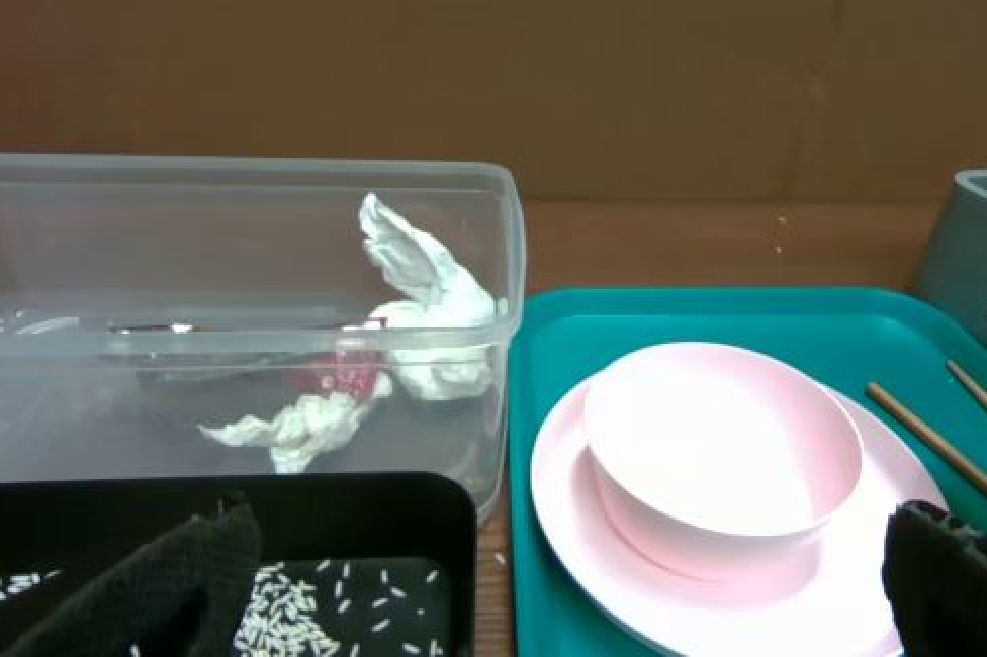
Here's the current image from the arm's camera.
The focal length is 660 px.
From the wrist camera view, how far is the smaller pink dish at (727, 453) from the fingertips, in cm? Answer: about 24.9 centimeters
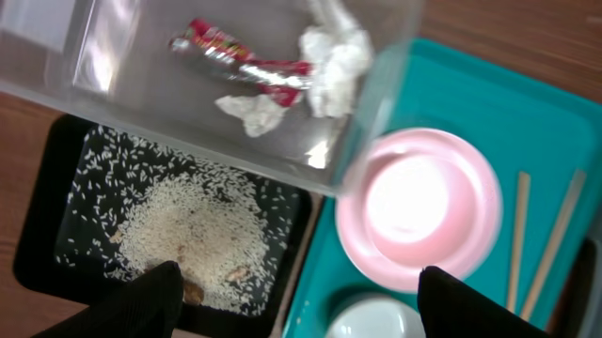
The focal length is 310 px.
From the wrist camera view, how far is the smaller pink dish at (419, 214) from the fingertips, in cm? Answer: about 26.8 centimeters
